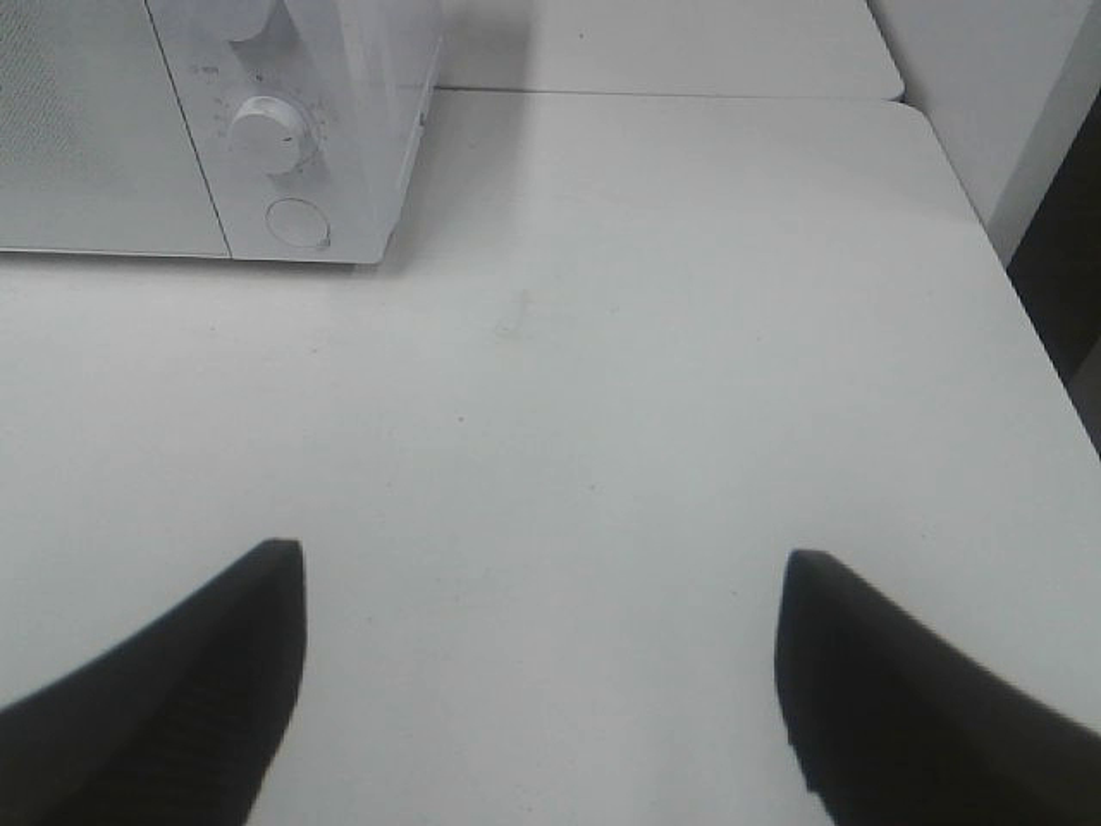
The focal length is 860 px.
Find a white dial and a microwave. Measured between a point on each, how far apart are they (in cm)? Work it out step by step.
White dial: at (272, 141), depth ≈ 45.0 cm
Microwave: at (174, 128), depth ≈ 46.4 cm
Gap in the image plane ≈ 5.8 cm
Depth gap = 46.4 - 45.0 = 1.4 cm
Total distance = √(gap in the image plane² + depth gap²) = √(5.8² + 1.4²) = 6.0 cm
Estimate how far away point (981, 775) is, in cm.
7.8
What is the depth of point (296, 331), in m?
0.510
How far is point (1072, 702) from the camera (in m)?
0.364
